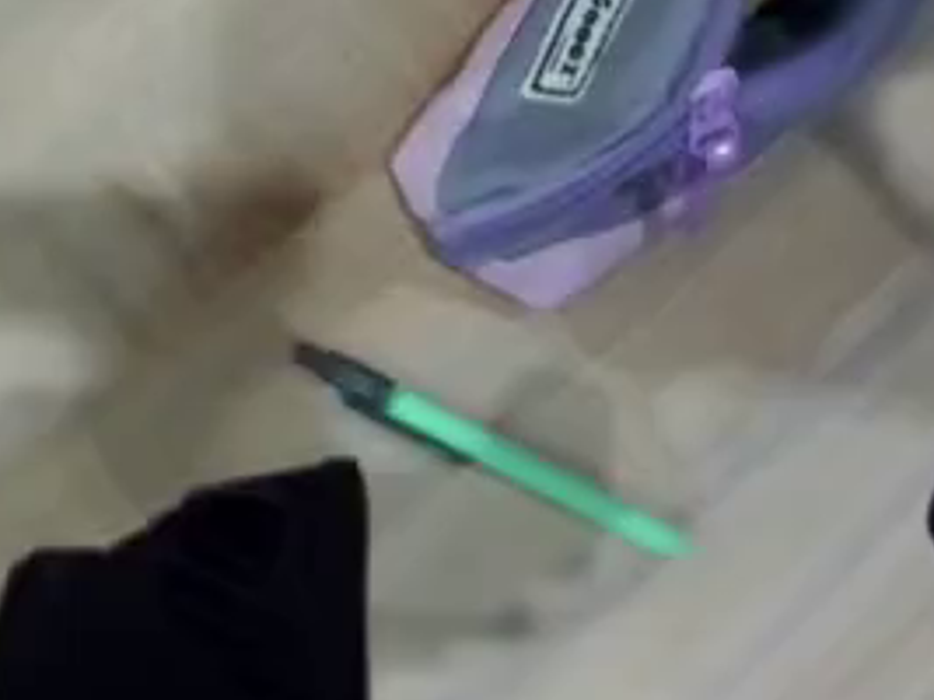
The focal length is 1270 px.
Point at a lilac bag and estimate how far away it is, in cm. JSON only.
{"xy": [617, 106], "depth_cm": 32.2}
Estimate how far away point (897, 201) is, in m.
0.432
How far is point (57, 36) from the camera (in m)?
0.364
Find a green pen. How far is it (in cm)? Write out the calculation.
Location: (397, 407)
Edges: (294, 354), (688, 551)
Size in pixels = √((688 - 294)² + (551 - 354)²) = 441 px
True size ≈ 14.3 cm
Distance from the camera = focal length × true size / size in pixels = 1270 × 14.3 / 441 = 41.2 cm
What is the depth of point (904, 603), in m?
0.441
